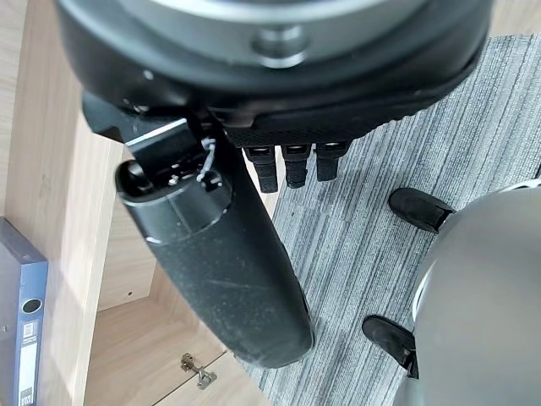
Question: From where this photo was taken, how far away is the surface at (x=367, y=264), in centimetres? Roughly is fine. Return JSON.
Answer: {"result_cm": 59}

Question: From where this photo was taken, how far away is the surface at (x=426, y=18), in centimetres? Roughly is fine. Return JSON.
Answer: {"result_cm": 4}

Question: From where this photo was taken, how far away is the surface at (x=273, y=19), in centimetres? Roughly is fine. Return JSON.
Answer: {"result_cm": 4}

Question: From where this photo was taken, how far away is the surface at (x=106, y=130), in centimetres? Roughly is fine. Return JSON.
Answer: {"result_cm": 6}

